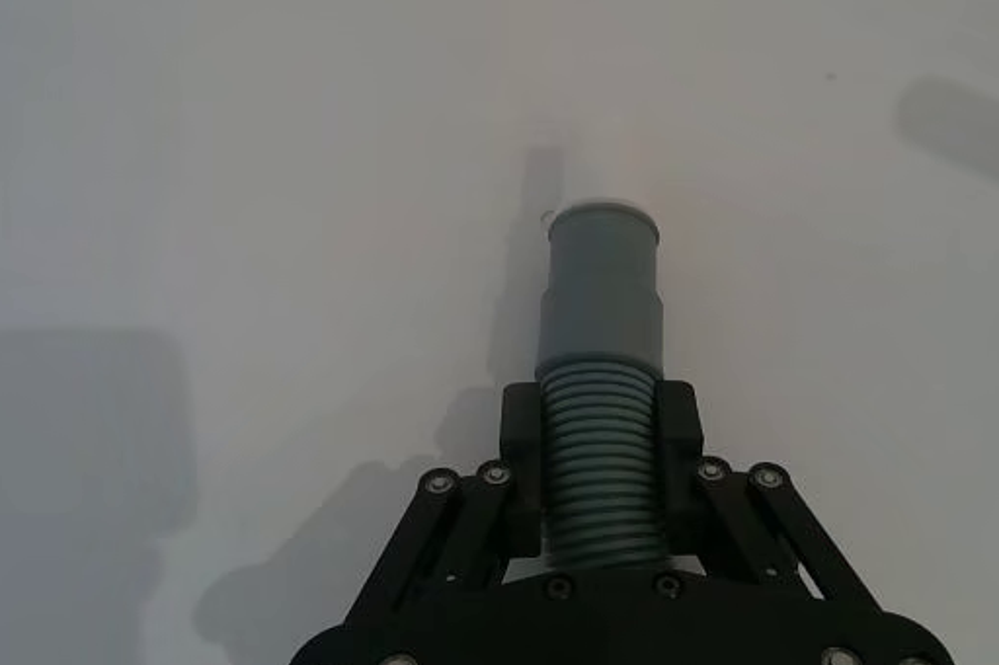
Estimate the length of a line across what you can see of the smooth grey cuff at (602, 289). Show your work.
Physical span ≈ 2.3 cm
Edges: (547, 289), (656, 289)
Span in the image = 656 - 547 = 109 px
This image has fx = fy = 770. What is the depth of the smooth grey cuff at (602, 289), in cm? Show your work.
Distance = focal length × physical span / span in the image = 770 × 2.3 / 109 = 16.2 cm
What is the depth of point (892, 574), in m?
0.150
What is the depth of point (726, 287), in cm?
18.0
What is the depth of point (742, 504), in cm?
13.1
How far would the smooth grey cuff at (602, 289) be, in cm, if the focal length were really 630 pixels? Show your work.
Distance = focal length × physical span / span in the image = 630 × 2.3 / 109 = 13.3 cm
